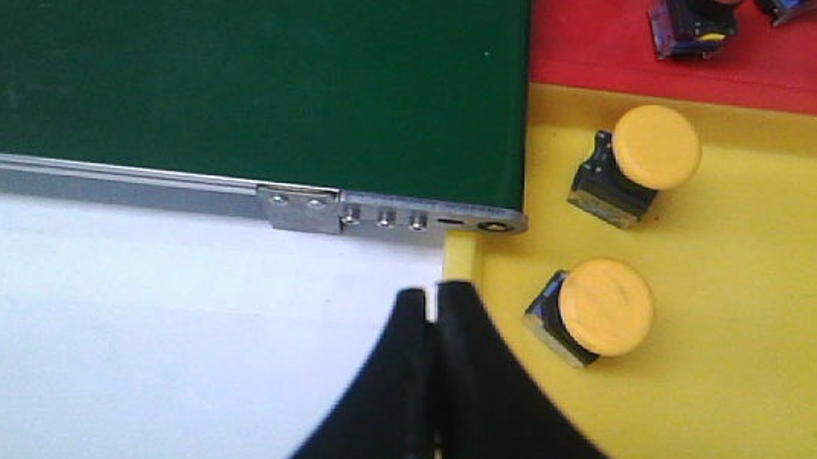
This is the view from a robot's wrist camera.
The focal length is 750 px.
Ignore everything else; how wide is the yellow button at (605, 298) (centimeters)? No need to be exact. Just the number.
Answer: 4
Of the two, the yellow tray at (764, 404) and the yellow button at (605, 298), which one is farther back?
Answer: yellow tray
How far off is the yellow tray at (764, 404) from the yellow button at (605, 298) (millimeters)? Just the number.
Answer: 127
